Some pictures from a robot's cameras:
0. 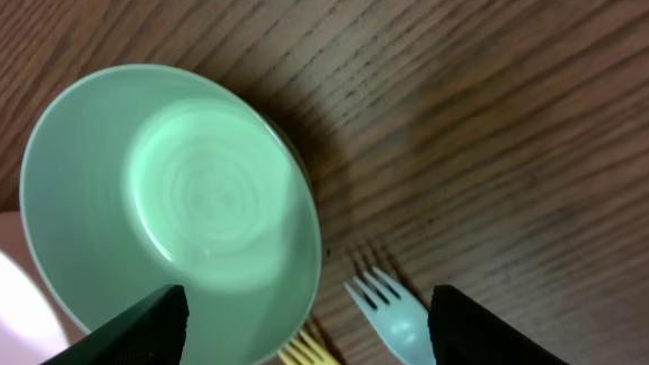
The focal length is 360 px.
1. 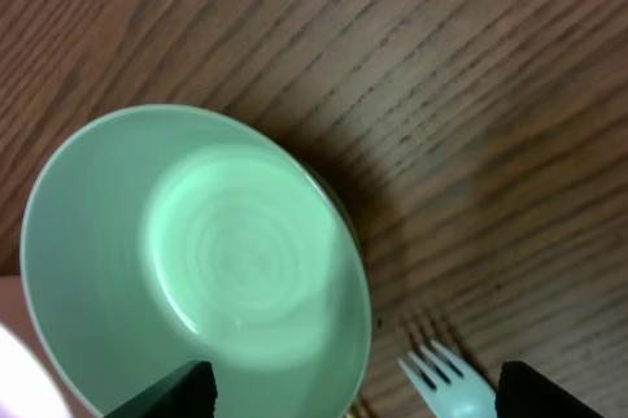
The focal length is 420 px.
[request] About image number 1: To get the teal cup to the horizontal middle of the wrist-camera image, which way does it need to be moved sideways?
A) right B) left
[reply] A)
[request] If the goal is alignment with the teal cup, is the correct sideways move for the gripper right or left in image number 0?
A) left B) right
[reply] A)
